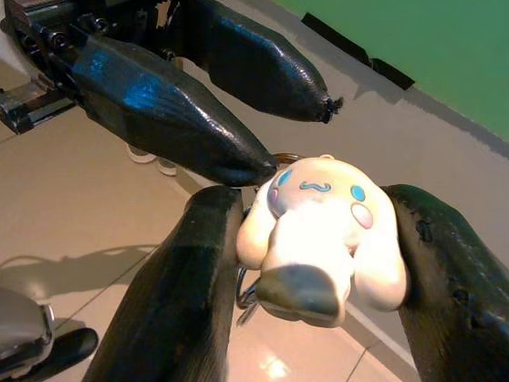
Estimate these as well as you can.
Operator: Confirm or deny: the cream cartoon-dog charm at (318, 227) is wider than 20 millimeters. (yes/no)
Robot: yes
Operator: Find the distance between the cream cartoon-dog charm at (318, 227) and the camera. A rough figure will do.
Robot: 0.08 meters
